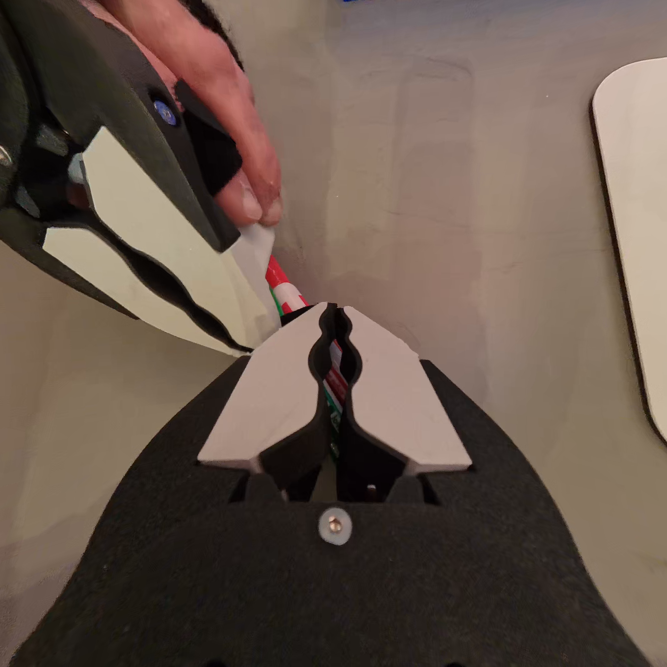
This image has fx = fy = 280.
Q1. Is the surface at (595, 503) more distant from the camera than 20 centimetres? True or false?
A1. false

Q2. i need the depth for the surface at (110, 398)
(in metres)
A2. 0.182 metres

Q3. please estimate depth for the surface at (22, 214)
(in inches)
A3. 3.8 inches

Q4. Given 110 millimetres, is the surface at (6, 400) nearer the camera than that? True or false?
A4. false

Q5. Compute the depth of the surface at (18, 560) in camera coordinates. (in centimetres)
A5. 16.7 centimetres

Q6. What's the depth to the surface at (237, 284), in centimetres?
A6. 9.9 centimetres

